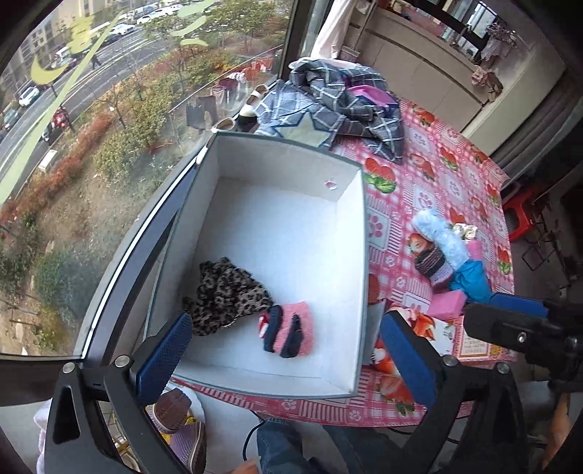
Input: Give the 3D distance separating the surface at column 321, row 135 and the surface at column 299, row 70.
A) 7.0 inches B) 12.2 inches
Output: A
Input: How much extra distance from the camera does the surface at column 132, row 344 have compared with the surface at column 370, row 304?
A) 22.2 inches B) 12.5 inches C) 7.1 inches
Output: B
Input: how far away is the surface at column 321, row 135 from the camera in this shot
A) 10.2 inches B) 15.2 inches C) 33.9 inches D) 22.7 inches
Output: B
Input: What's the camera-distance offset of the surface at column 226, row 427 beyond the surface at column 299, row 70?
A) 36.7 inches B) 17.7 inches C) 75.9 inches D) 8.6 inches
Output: D
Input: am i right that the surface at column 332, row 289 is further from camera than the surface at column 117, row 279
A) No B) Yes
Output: A
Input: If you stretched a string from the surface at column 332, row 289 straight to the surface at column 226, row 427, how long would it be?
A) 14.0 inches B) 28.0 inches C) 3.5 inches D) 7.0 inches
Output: B
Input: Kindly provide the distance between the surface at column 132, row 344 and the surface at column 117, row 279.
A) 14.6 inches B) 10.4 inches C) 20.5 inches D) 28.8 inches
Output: B
